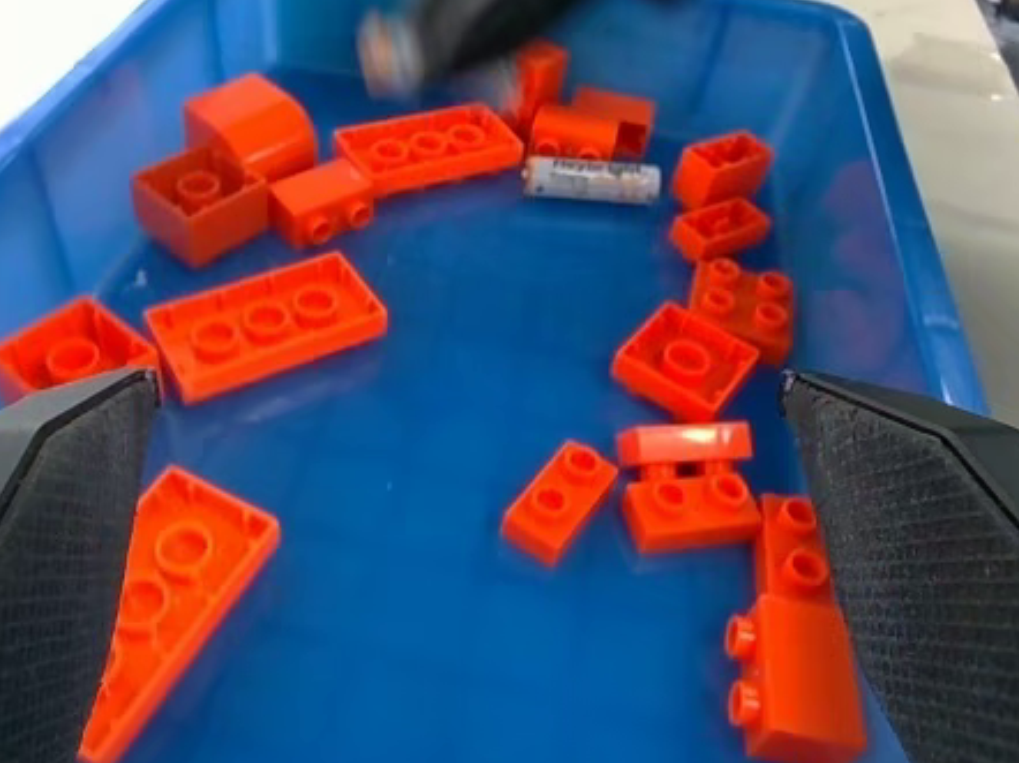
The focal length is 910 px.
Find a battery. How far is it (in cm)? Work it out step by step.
Position in the image: (575, 178)
Edges: (523, 174), (661, 186)
Apparent span = √((661 - 523)² + (186 - 174)²) = 139 px
Actual span ≈ 4.7 cm
Distance = focal length × actual span / apparent span = 910 × 4.7 / 139 = 30.8 cm
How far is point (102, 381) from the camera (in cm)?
9.1
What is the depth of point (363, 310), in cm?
25.7
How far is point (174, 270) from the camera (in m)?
0.273
